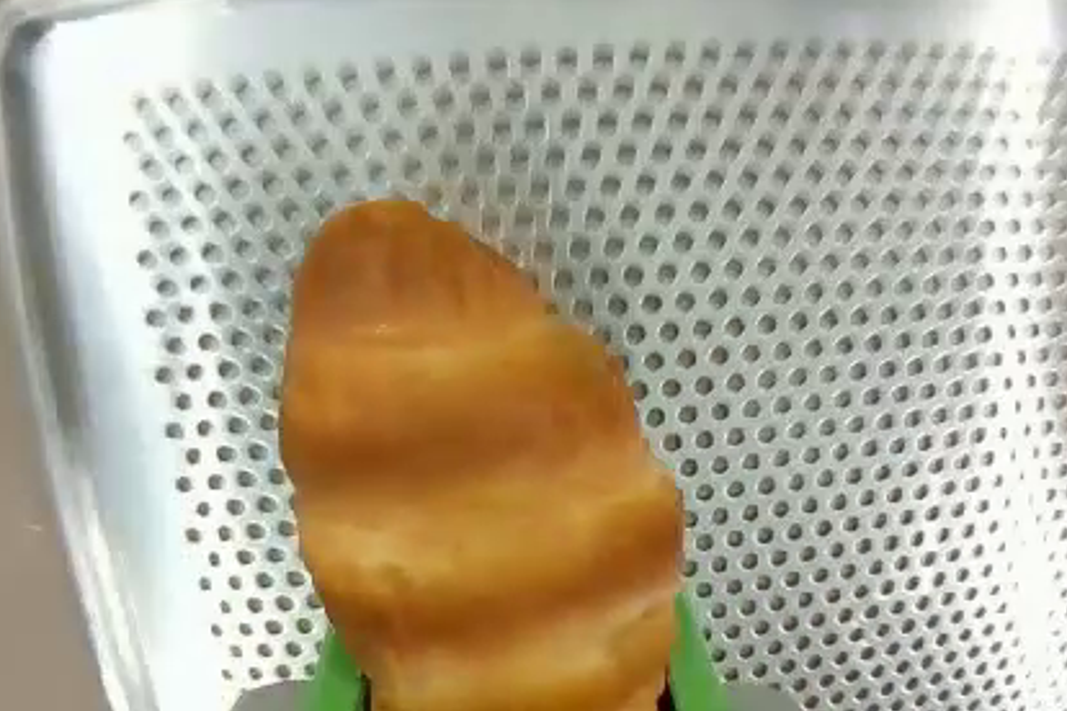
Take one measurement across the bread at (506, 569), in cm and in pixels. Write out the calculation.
Physical size ≈ 4.5 cm
Edges: (327, 606), (680, 534)
Size in pixels = √((680 − 327)² + (606 − 534)²) = 360 px
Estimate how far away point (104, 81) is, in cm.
19.3
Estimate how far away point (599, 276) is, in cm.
21.5
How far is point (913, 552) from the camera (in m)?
0.24
